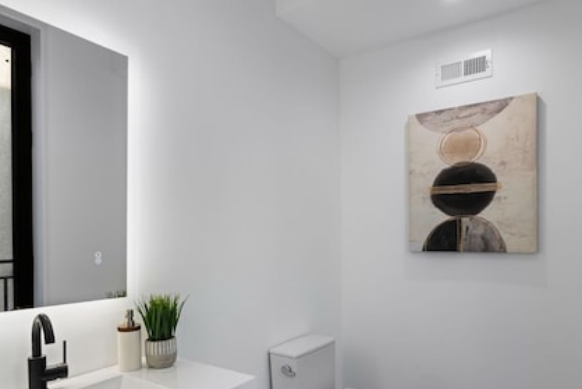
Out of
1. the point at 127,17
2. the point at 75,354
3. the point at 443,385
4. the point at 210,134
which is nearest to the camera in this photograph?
the point at 75,354

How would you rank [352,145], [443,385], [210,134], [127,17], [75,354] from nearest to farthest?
[75,354] → [127,17] → [210,134] → [443,385] → [352,145]

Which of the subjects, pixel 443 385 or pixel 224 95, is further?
pixel 443 385

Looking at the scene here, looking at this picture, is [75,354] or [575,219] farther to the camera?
[575,219]

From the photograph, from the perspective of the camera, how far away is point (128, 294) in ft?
4.89

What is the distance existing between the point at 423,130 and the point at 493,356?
1324mm

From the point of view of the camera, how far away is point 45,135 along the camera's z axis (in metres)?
1.36

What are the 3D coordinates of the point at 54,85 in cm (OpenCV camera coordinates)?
(-76, -34, 139)

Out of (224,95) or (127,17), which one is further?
(224,95)

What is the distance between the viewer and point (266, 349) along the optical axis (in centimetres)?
208

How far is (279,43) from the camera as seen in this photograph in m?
2.36

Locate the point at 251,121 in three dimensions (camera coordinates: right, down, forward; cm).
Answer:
(-20, -35, 212)

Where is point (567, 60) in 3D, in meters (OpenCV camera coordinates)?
(1.38, -0.66, 2.14)

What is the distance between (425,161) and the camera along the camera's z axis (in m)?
2.46

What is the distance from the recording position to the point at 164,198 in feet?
5.42

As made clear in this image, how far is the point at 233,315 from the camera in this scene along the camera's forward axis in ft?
6.25

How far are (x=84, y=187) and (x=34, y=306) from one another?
41cm

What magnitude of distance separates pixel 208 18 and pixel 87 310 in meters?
1.31

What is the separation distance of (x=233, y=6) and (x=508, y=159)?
1588mm

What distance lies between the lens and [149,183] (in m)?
1.60

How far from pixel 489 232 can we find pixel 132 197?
1.80m

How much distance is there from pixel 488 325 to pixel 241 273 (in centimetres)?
138

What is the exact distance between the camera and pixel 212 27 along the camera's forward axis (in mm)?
1939
